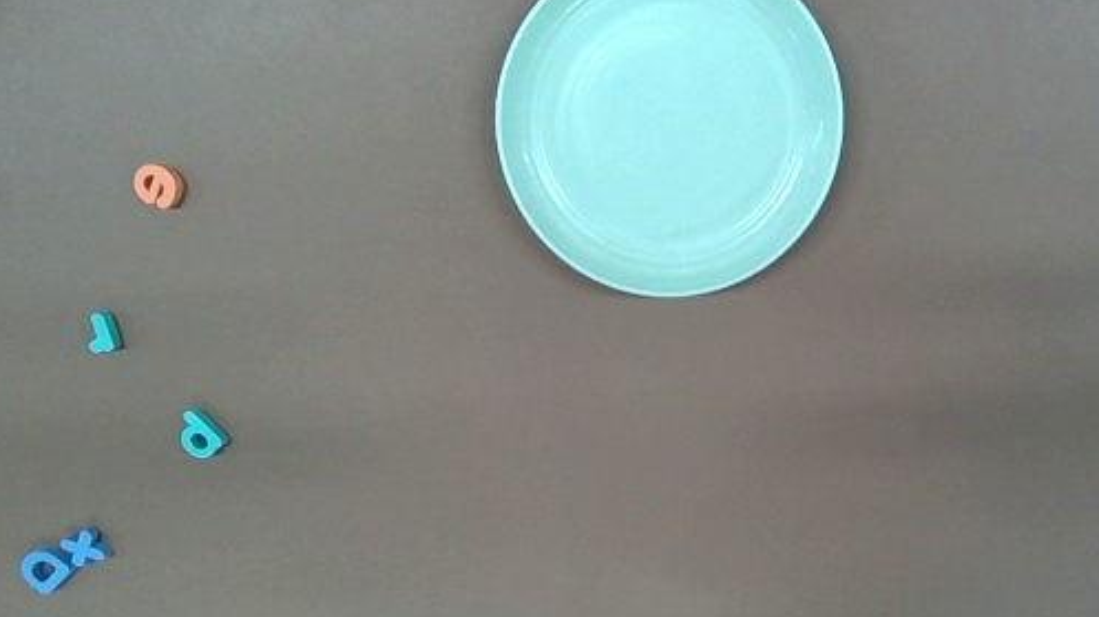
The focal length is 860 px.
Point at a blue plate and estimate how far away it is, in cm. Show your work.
Location: (668, 111)
Endpoints: (496, 118), (841, 118)
Size in the image = 841 - 496 = 345 px
Real size ≈ 19.7 cm
Depth = focal length × real size / size in the image = 860 × 19.7 / 345 = 49.1 cm
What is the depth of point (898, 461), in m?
0.569
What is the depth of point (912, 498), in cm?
57.7
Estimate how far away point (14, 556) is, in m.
0.600
